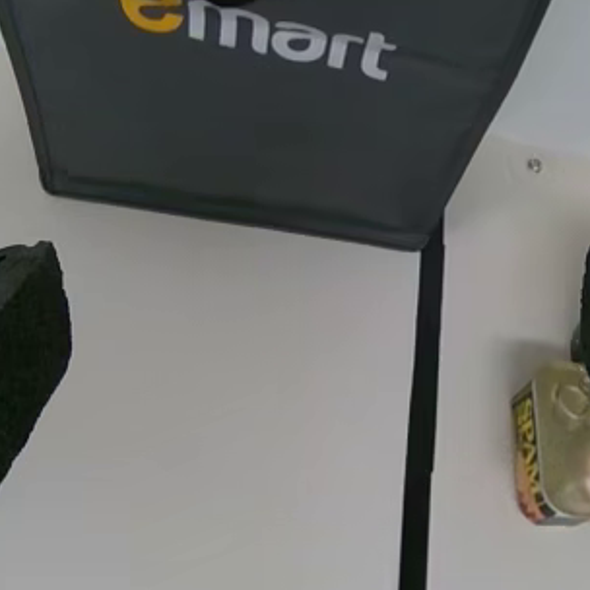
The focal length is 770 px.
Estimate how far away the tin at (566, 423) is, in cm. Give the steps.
Physical span ≈ 10.4 cm
Endpoints: (563, 361), (573, 523)
Span in the image = √((573 − 563)² + (523 − 361)²) = 162 px
Depth = focal length × physical span ÷ span in the image = 770 × 10.4 ÷ 162 = 49.4 cm
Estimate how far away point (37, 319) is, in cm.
10.6
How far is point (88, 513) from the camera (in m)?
0.459
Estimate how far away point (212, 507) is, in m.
0.475
